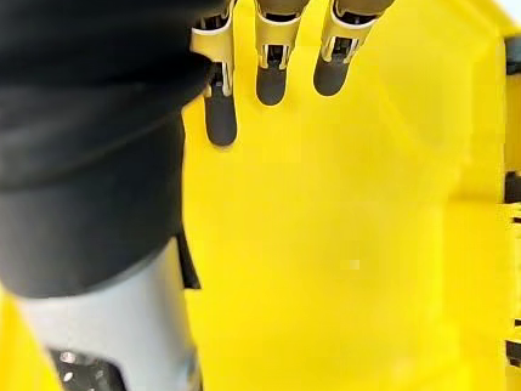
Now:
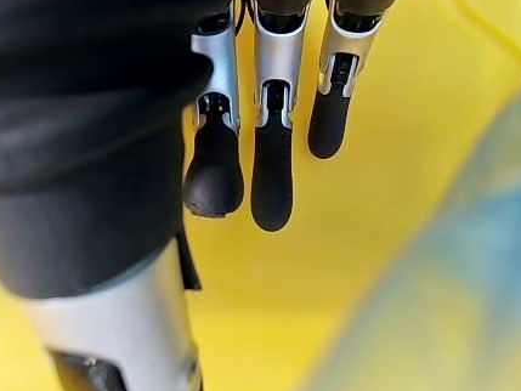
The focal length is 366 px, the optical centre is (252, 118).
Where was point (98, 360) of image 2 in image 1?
on the gripper
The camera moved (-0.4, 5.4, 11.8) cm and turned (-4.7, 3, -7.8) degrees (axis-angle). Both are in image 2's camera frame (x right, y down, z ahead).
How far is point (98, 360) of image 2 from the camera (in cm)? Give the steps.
Same point in image 1: it moves with the camera, so can't triangulate
Depth by eye ~ 6.2 cm
